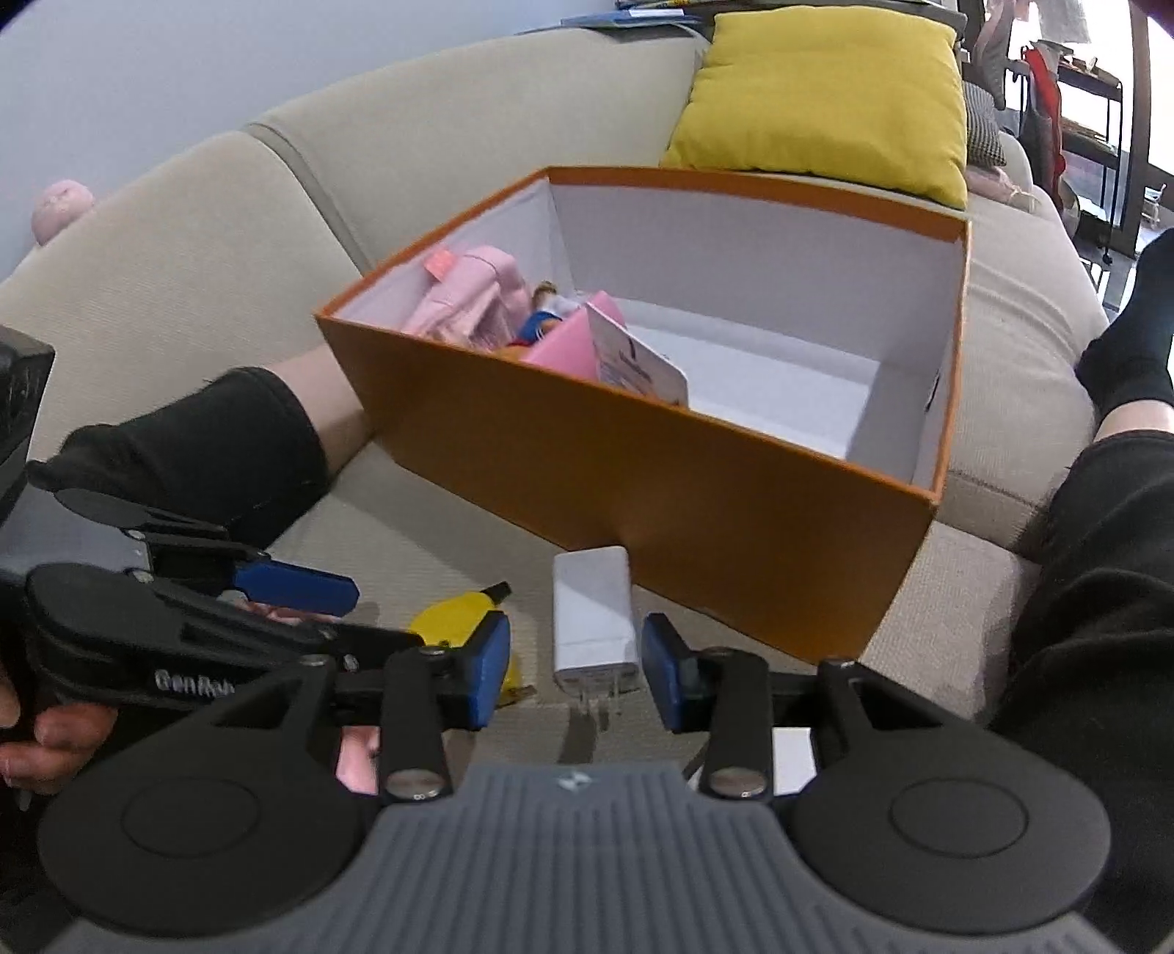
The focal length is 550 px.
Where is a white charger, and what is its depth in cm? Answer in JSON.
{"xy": [596, 664], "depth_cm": 18.8}
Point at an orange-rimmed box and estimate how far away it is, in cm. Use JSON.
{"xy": [780, 505], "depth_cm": 14.5}
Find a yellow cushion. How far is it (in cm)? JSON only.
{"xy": [853, 94], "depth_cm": 51.0}
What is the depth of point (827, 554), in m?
0.15
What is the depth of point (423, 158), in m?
0.44
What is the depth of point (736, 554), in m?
0.18
